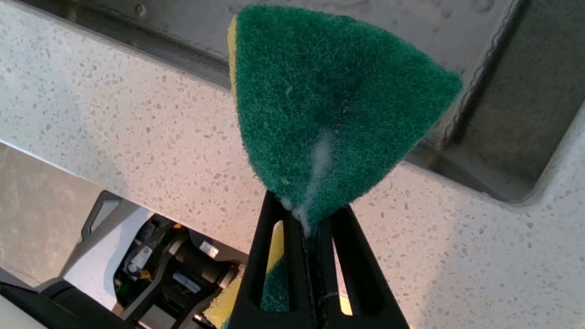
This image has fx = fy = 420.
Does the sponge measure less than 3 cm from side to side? no
